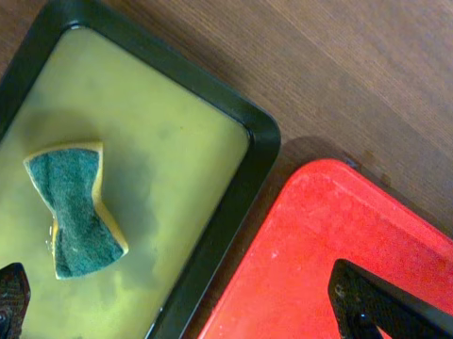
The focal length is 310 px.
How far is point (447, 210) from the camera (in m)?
0.342
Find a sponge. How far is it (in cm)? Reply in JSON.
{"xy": [63, 168], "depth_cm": 20.8}
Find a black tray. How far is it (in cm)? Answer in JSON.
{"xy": [63, 15], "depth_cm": 21.4}
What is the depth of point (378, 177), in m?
0.314
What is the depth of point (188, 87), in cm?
24.9
